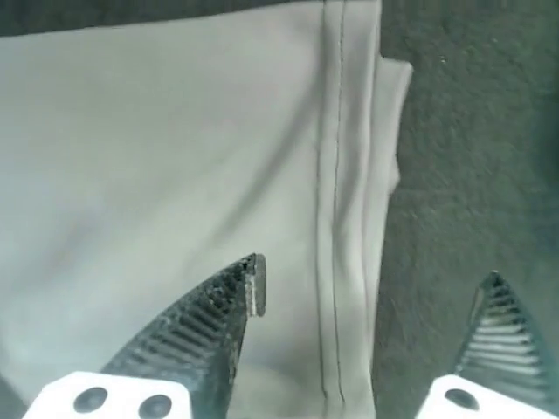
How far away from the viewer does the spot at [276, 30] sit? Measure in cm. Roughly 15.5 centimeters.
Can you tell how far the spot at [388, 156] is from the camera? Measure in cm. Approximately 16.0 centimeters.
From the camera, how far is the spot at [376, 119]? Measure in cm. It's roughly 15.5 centimeters from the lens.
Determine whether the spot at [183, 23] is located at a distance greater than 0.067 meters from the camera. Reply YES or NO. YES
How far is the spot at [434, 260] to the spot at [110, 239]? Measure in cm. Somewhere around 13.9 centimeters.
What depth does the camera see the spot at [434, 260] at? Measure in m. I'd estimate 0.171 meters.
